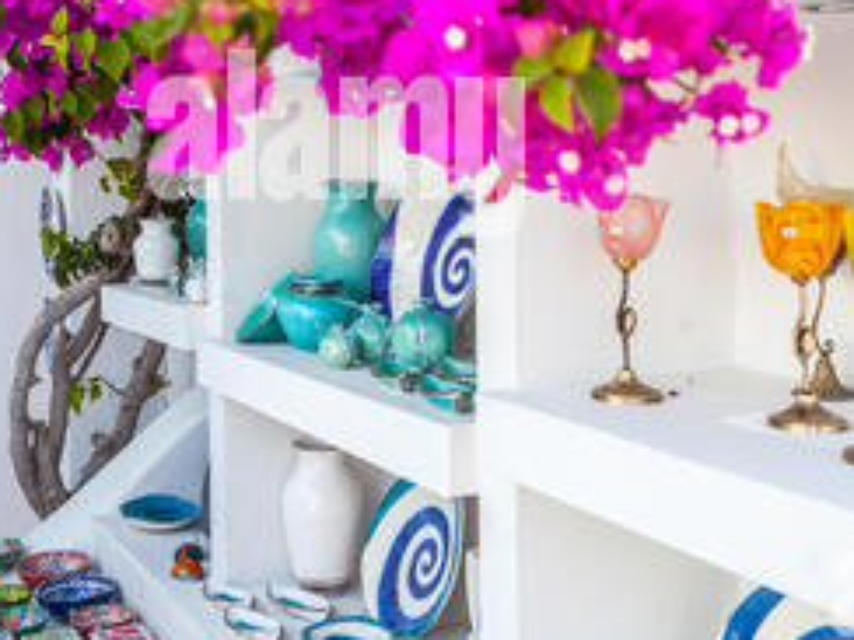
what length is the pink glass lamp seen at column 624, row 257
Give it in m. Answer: 0.18
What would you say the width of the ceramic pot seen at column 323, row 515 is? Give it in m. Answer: 0.09
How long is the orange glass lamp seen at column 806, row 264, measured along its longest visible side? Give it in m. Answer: 0.19
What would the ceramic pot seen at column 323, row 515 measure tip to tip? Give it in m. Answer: 0.19
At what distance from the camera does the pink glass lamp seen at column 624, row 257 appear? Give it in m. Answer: 1.54
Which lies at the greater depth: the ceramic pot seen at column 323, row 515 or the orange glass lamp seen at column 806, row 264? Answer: ceramic pot
